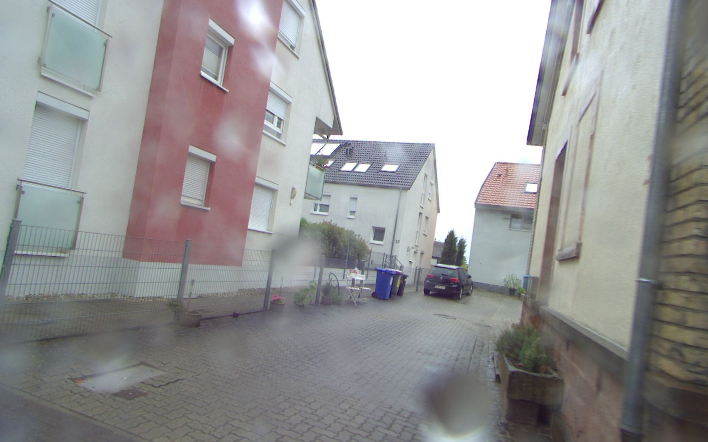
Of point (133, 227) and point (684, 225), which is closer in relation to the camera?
point (684, 225)

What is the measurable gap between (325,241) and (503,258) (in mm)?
16276

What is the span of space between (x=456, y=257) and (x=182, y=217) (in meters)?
30.9

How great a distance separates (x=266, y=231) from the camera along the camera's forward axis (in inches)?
518

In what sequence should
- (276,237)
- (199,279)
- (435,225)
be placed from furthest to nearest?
(435,225)
(276,237)
(199,279)

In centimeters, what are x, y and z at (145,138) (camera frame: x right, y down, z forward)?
(-430, -163, 873)

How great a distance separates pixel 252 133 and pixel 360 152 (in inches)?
848

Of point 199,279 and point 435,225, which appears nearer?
point 199,279

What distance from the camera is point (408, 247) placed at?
93.1ft

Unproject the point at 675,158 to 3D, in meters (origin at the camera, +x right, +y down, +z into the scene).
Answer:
(1.71, -0.32, 2.23)

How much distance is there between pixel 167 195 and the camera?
8.85m

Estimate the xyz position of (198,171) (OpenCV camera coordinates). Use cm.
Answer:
(-363, -111, 984)

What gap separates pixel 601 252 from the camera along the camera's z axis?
152 inches

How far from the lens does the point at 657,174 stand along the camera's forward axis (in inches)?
107

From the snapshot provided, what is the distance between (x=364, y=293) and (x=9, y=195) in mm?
10189

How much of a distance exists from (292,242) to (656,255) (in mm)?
13152

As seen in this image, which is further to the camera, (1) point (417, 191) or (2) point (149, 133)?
(1) point (417, 191)

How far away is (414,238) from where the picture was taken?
29.8 metres

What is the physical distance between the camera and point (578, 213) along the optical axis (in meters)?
5.21

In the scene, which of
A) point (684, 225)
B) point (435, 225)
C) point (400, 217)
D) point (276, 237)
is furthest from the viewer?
point (435, 225)

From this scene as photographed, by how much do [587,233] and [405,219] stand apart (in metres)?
22.8

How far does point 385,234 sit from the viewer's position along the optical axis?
27116 mm

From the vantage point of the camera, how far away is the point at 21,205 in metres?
6.88
